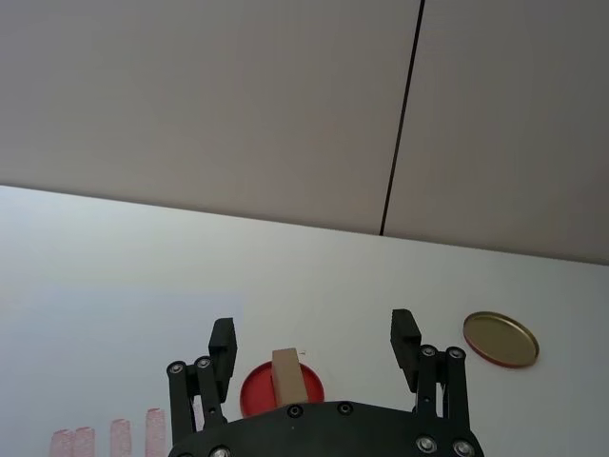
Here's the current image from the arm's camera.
Taking depth into account, the spot at (496, 37) and the stamp at (288, 374) are 0.422 m apart.
Taking depth into account, the spot at (62, 298) and the spot at (339, 45) are 0.419 m apart.
Taking depth into account, the spot at (505, 90) and the spot at (422, 322) are 0.291 m apart.
Taking depth into account, the spot at (480, 19) and the spot at (13, 117) are 0.634 m apart.
The stamp at (288, 374) sits 0.270 m from the camera.
Between the spot at (480, 19) and the spot at (13, 117), the one that comes first in depth is the spot at (480, 19).
